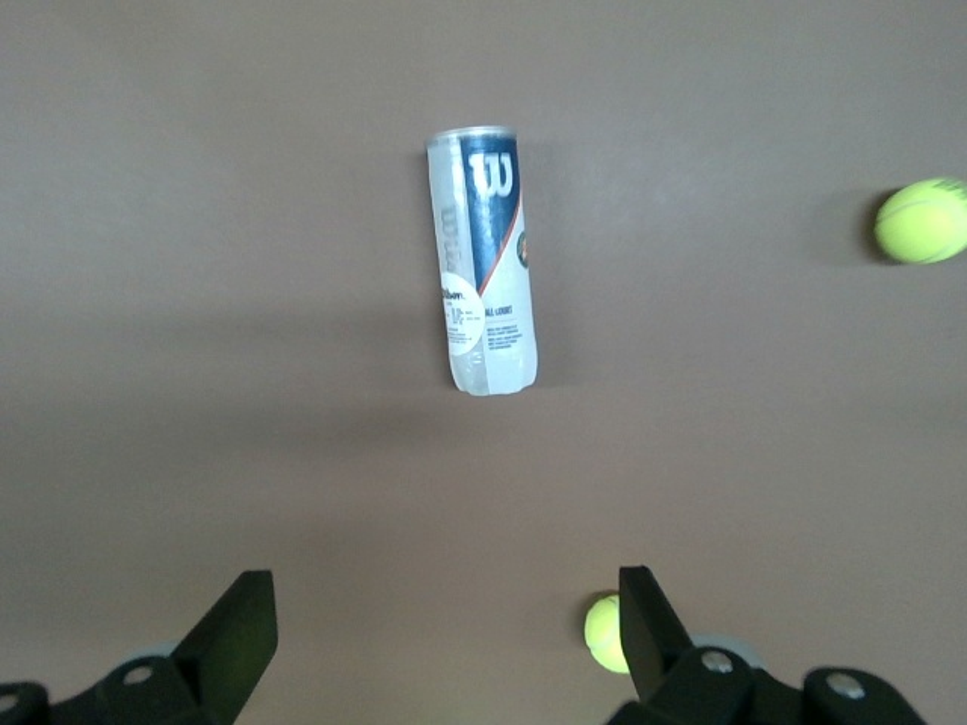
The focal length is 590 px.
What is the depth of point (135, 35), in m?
0.49
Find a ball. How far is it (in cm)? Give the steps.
Position in the image: (922, 222)
Edges: (920, 182), (920, 263)
Size in the image = 263 - 182 = 81 px
Actual size: about 6.5 cm
Depth = focal length * actual size / size in the image = 590 * 6.5 / 81 = 47.3 cm
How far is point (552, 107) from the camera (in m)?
0.50
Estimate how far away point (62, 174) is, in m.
0.52
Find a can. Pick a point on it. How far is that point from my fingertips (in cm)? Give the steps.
Where the fingertips would meet: pixel (448, 577), depth: about 16.4 cm
Can: pixel (475, 172), depth: about 43.7 cm
Ahead = object depth - fingertip depth = 43.7 - 16.4 = 27.3 cm
Right of the fingertips: about 0.2 cm
Down from the fingertips: about -20.3 cm
Total distance = sqrt(ahead^2 + right^2 + down^2) = sqrt(27.3^2 + 0.2^2 + (-20.3)^2) = 34.0 cm
